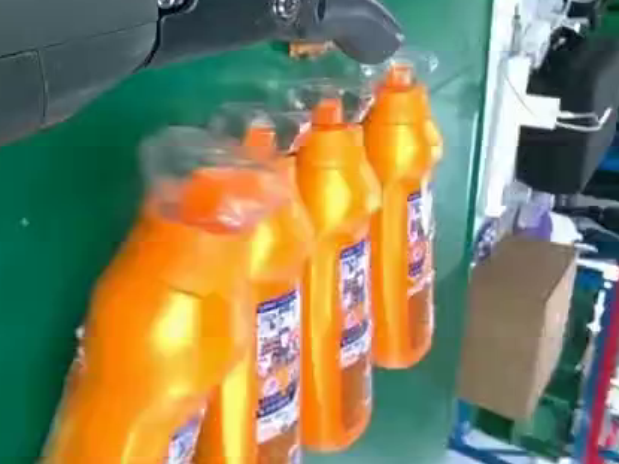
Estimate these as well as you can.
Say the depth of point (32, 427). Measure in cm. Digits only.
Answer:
31.5
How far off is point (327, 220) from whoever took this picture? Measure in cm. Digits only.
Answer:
42.9
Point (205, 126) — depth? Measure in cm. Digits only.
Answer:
38.4
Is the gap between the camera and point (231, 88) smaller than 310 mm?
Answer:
no
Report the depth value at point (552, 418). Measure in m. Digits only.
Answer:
2.366
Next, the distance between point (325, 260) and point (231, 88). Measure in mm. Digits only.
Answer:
130
